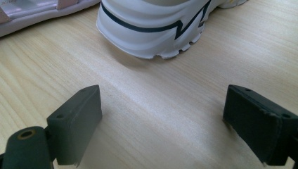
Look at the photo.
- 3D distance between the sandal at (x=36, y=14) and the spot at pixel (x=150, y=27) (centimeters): 11.1
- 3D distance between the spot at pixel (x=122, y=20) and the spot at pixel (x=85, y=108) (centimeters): 6.1
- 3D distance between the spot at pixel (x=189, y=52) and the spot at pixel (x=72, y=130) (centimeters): 10.2
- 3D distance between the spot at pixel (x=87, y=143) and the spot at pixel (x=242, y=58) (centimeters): 12.6
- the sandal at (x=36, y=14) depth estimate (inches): 5.3
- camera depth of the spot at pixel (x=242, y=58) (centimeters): 12.2
